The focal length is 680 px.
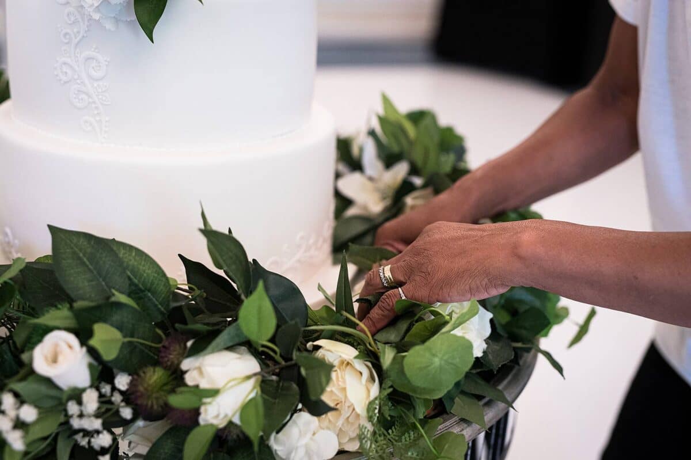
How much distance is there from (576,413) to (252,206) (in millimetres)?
1077

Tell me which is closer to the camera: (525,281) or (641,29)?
(525,281)

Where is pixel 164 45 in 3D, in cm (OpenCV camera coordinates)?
(-24, -24, 89)

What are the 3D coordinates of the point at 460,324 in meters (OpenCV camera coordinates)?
(0.13, 0.10, 0.75)

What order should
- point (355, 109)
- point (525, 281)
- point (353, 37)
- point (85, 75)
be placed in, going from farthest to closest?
1. point (353, 37)
2. point (355, 109)
3. point (85, 75)
4. point (525, 281)

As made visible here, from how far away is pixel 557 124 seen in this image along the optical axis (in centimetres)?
119

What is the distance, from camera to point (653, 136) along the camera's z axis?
1006mm

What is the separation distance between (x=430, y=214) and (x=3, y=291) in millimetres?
658

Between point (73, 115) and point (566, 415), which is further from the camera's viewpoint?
point (566, 415)

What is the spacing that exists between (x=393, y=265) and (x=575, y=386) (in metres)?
1.09

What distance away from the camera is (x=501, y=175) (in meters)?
1.15

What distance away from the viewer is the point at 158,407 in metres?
0.68

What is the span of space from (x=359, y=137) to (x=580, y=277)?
96 centimetres

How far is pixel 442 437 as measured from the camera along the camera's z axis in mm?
771

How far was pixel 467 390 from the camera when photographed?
86 centimetres

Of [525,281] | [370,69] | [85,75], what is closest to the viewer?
[525,281]

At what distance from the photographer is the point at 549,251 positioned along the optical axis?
0.74m

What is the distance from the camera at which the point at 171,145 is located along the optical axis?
95 cm

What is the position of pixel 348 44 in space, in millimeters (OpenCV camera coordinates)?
(24, -1687, 6191)

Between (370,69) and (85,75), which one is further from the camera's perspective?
(370,69)

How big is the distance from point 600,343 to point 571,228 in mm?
1368

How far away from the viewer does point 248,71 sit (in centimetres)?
95

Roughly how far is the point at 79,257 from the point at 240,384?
0.72ft
